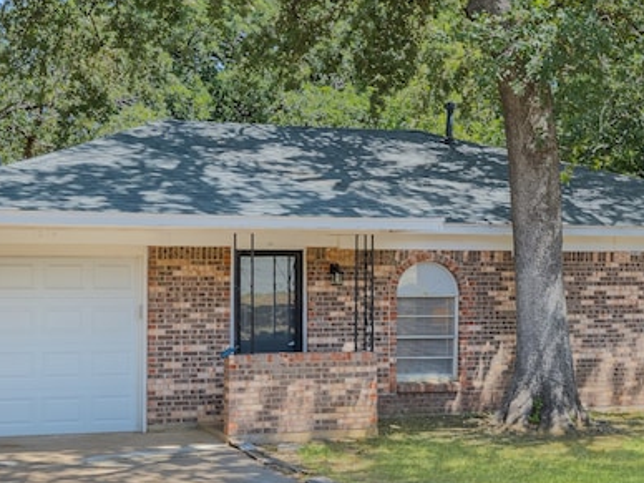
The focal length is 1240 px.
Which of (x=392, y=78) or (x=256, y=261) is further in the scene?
(x=392, y=78)

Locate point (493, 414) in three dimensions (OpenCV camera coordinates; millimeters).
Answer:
(2356, 2368, 16994)

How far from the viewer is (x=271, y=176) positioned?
1694 cm

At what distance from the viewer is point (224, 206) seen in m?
15.0

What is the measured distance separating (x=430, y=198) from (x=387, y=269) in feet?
4.07

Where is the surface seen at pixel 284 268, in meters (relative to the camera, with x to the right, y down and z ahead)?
(-0.49, 0.35, 16.39)

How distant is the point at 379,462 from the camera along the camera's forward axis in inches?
529

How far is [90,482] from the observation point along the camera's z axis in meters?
12.2

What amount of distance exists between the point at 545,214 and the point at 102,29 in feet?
30.3

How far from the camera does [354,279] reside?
16.6m

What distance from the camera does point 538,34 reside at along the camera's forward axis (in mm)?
14282

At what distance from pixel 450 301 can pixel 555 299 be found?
5.83ft

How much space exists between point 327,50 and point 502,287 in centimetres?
688

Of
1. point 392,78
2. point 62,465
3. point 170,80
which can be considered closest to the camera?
point 62,465

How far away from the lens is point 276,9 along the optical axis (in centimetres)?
3462

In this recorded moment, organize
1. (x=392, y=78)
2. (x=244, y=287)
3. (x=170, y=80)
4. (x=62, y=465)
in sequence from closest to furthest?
(x=62, y=465), (x=244, y=287), (x=392, y=78), (x=170, y=80)

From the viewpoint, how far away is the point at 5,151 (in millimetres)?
31400

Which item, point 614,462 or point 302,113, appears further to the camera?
point 302,113

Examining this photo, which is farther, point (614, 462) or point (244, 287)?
point (244, 287)

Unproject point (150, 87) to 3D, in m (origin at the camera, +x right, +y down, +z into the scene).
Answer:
(-4.46, -4.01, 32.53)

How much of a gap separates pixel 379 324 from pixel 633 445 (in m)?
3.90

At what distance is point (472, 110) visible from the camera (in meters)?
23.1

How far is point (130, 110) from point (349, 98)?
22.3 feet
